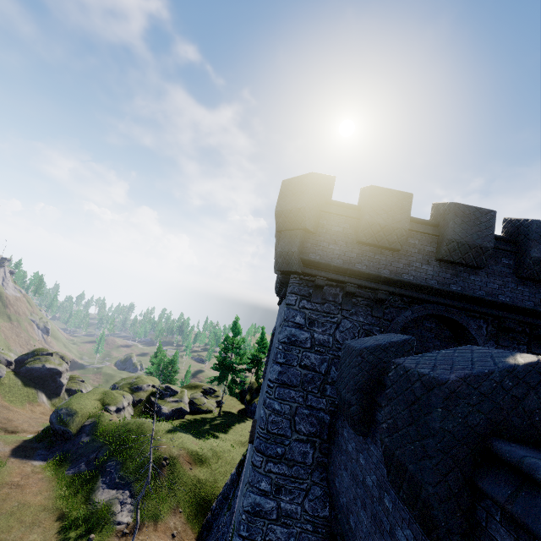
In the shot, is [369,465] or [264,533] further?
[264,533]

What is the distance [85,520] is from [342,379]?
18763mm

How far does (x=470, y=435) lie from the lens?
299 cm

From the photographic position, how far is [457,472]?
115 inches

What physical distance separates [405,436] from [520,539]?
124cm

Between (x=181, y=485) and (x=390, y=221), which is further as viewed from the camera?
(x=181, y=485)

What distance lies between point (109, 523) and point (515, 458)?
20784 mm

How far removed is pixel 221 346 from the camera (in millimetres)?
35938

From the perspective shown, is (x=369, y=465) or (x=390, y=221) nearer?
(x=369, y=465)

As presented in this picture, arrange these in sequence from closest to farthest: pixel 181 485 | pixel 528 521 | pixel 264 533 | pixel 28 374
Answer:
pixel 528 521, pixel 264 533, pixel 181 485, pixel 28 374

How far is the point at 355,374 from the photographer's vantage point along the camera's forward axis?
5.96 m

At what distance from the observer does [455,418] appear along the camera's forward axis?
302 centimetres

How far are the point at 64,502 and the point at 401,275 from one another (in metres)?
23.1

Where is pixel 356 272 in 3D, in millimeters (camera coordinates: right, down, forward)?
(2704, 67, 8523)

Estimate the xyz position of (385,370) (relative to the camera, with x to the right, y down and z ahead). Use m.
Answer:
(2.53, 2.21, 5.96)

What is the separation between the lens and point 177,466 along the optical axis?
19047 mm

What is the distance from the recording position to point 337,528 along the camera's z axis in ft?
21.6

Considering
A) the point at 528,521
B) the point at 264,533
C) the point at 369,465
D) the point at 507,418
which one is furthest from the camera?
the point at 264,533

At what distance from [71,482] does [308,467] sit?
63.7 ft

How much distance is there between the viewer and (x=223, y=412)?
119ft

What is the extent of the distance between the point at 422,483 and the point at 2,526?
22.2 meters

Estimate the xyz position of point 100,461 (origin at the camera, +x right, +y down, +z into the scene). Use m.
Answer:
(-12.14, 13.59, 19.28)

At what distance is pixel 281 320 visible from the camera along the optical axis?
9.10 meters
